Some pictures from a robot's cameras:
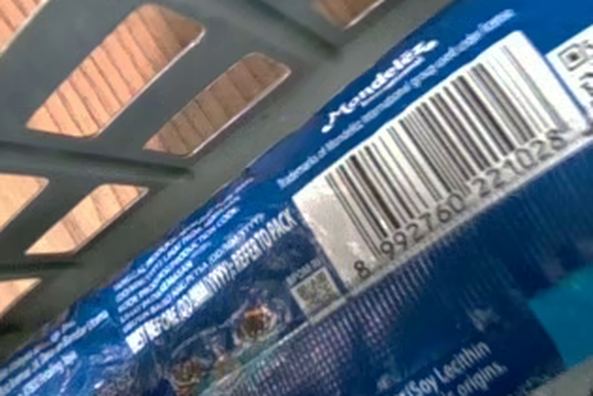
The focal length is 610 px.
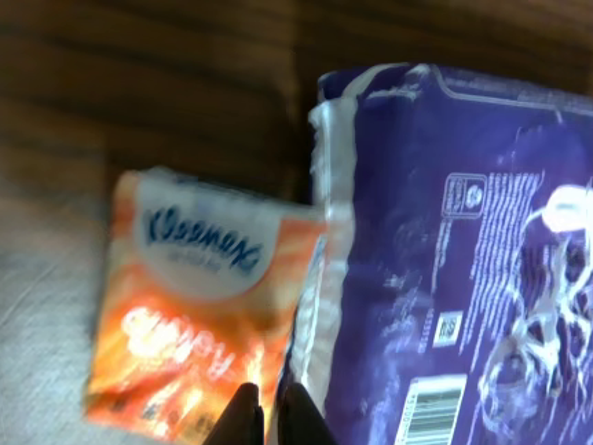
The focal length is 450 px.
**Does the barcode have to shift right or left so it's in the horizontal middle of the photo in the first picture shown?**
left

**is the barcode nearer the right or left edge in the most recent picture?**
right

